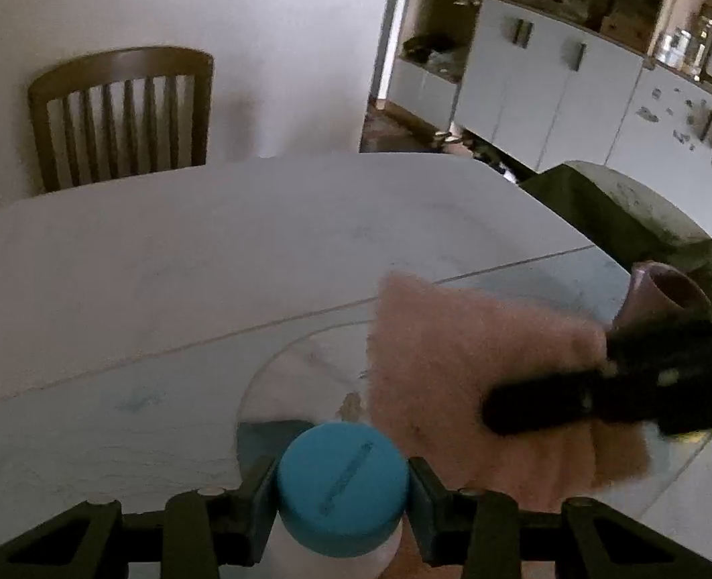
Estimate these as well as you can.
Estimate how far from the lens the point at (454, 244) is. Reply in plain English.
Relative to the camera, the point at (454, 244) sits at a depth of 55.7cm.
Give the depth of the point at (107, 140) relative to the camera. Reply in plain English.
The photo places the point at (107, 140) at a depth of 107.0cm.
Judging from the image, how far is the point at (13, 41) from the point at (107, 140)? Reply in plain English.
The actual distance between the point at (13, 41) and the point at (107, 140) is close to 35.5cm.
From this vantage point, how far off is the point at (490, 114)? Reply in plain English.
Along the camera's viewing axis, the point at (490, 114) is 248.9cm out.
